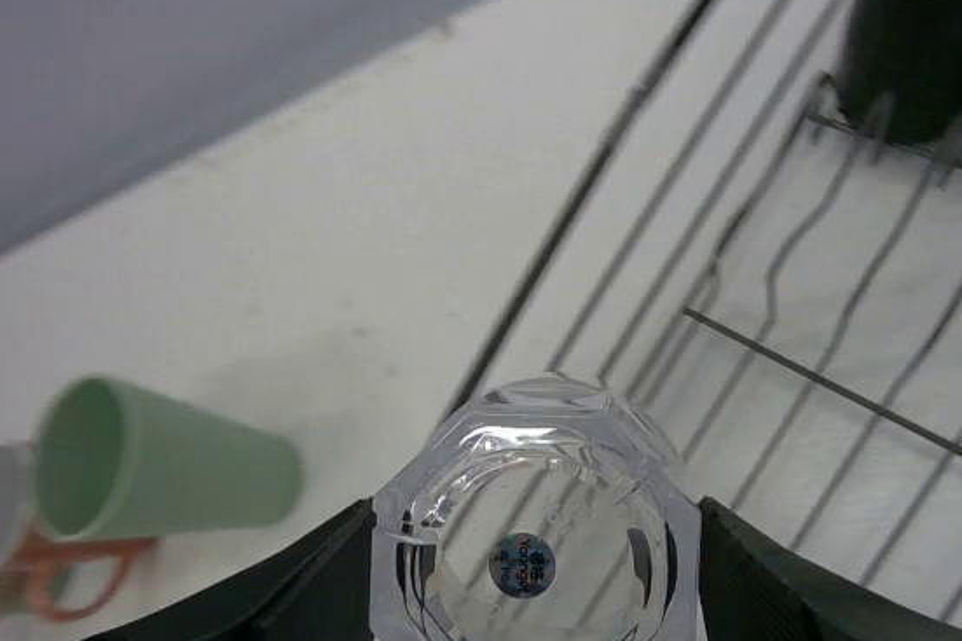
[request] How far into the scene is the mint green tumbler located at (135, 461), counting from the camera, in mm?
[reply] About 328 mm.
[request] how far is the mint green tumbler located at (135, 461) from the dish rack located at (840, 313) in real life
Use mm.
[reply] The distance is about 343 mm.
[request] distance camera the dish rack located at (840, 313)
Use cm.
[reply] Maybe 32.0 cm.
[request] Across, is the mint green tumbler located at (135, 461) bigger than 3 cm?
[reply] yep
